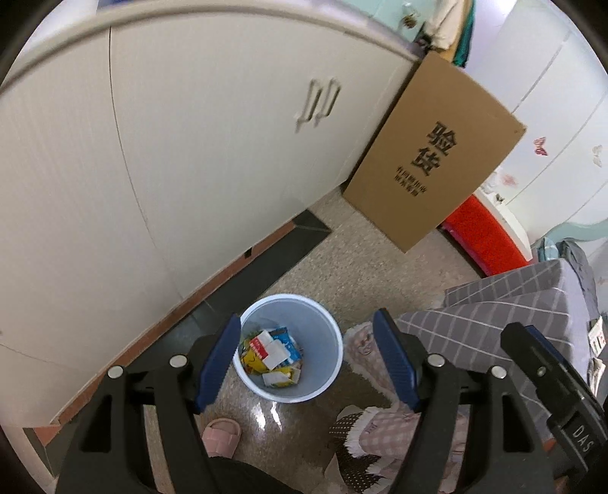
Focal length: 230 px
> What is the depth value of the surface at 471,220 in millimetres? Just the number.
1055
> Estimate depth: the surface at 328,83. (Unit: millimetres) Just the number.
385
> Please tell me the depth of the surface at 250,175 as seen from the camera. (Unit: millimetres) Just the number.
455
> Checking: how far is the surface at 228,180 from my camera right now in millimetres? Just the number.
408
